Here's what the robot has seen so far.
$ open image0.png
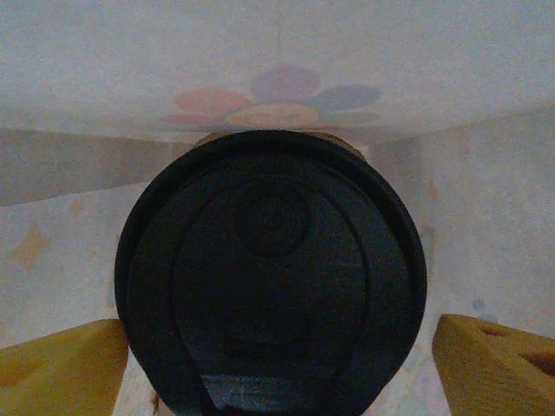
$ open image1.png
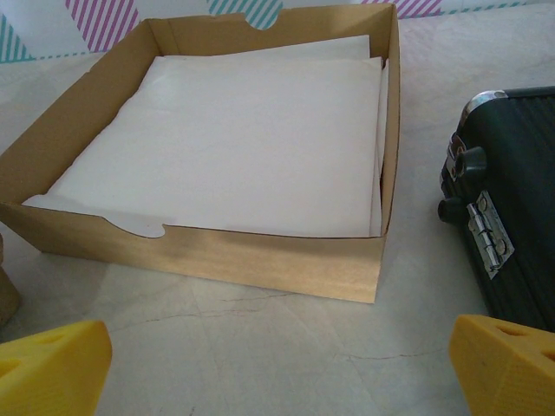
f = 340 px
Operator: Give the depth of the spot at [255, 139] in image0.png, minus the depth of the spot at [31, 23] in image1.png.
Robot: -33.5 centimeters
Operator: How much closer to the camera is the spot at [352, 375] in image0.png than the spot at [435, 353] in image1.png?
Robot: 5.2 centimeters
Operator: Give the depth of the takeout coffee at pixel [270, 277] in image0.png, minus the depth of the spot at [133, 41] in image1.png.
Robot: -19.1 centimeters
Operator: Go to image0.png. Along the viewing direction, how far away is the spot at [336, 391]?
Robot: about 9.6 centimeters
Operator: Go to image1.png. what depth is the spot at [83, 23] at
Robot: about 42.4 centimeters
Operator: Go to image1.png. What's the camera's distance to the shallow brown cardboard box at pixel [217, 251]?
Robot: about 15.3 centimeters
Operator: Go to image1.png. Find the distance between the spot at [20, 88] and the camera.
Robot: about 38.2 centimeters
